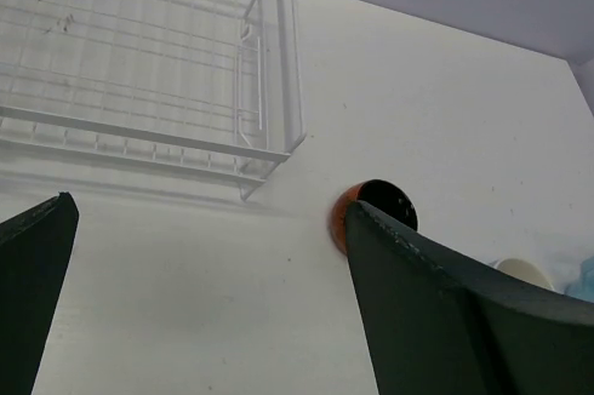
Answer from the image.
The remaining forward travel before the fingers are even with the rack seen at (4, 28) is 33 centimetres.
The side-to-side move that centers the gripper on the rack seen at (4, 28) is 23 centimetres left.
